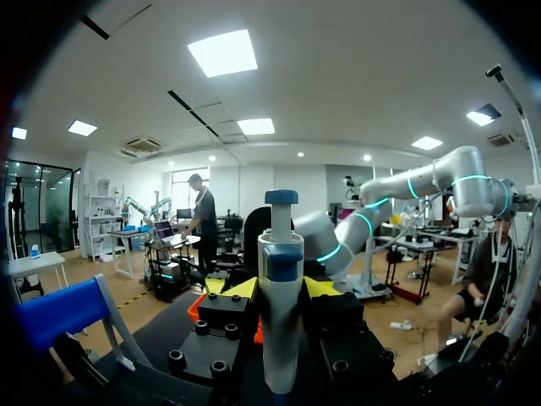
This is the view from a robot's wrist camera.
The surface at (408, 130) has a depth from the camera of 2.50 m.
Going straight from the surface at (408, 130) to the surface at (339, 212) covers 3.12 m.
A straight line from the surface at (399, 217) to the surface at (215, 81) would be 4.55 m long.
